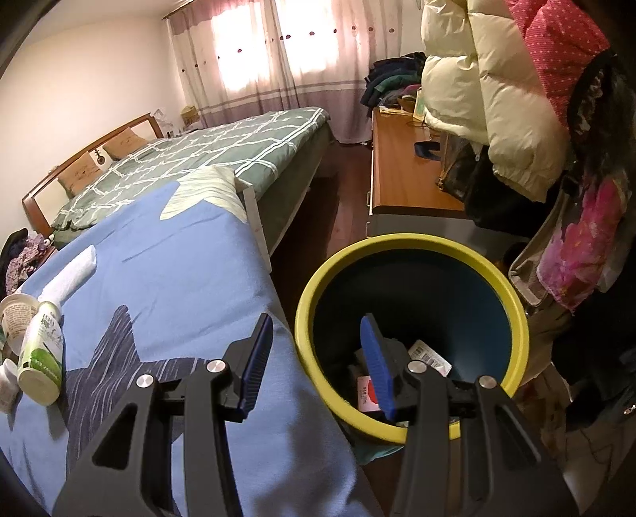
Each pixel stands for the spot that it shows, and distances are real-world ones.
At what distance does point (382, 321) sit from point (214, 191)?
30.4cm

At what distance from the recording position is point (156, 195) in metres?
0.329

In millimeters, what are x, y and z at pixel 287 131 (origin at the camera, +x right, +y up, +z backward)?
(-162, 734, -1256)

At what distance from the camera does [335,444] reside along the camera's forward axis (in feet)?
0.348

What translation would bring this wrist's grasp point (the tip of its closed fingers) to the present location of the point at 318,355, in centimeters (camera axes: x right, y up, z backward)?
(0.2, -5.5, -9.5)

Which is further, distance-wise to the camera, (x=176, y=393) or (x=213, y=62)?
(x=213, y=62)

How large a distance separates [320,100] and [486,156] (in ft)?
8.805

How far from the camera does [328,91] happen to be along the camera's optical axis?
89.40 inches

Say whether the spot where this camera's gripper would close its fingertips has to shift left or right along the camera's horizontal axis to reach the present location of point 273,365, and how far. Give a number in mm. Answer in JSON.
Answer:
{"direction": "left", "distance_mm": 27}

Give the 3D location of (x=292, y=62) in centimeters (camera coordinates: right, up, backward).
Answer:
(-26.0, 226.0, -210.5)

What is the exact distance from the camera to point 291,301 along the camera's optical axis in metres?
1.268

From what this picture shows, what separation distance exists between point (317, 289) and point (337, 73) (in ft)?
9.209

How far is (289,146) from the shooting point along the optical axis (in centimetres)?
110.5

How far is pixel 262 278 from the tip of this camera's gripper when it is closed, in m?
0.093

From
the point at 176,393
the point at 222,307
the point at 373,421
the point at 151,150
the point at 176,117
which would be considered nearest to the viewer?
the point at 176,393

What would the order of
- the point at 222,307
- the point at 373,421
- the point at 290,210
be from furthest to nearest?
the point at 290,210 → the point at 222,307 → the point at 373,421

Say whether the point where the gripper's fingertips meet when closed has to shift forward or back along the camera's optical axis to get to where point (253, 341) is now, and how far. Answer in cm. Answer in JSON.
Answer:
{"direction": "back", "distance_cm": 3.6}

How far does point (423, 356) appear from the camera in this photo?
1.042 ft

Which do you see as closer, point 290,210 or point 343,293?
point 343,293

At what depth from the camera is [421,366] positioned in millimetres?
73

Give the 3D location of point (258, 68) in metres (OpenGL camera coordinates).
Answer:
(-0.688, 2.295, -2.211)

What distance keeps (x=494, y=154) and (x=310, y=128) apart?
142.5 centimetres

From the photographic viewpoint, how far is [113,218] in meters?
0.309

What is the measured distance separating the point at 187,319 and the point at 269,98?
3084mm

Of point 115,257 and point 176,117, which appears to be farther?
point 176,117

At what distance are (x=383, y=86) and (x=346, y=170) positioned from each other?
93.2cm

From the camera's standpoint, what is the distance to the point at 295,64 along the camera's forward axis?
2126 millimetres
